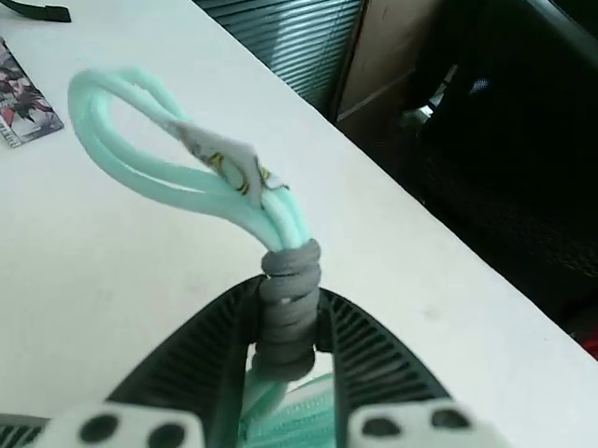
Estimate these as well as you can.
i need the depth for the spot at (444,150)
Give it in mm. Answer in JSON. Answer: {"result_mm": 678}
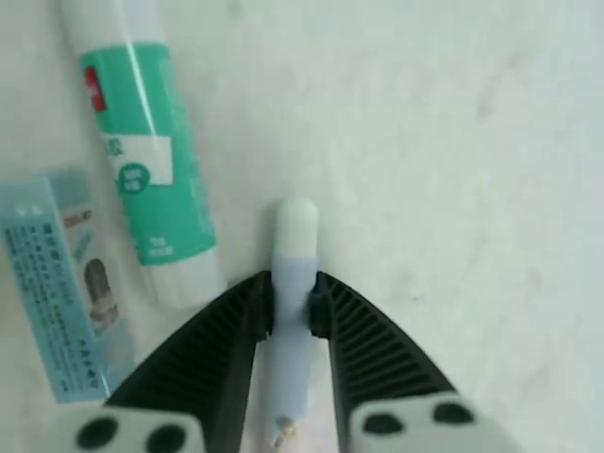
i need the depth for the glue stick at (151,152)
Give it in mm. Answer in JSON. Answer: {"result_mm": 120}
